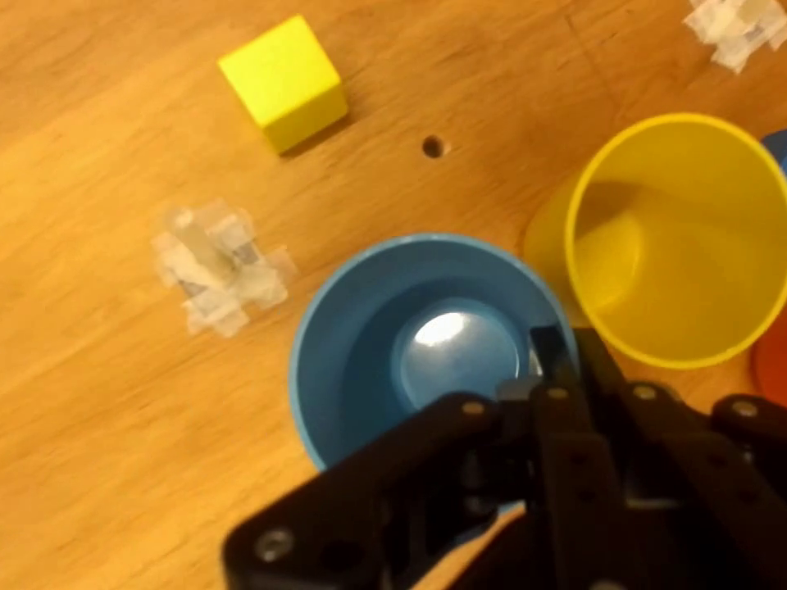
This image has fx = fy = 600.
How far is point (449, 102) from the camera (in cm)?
25.3
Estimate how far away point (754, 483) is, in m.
0.09
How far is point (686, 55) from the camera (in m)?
0.27
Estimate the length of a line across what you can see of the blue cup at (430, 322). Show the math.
Physical size ≈ 7.2 cm
Edges: (289, 381), (539, 278)
Apparent size = √((539 - 289)² + (381 - 278)²) = 270 px
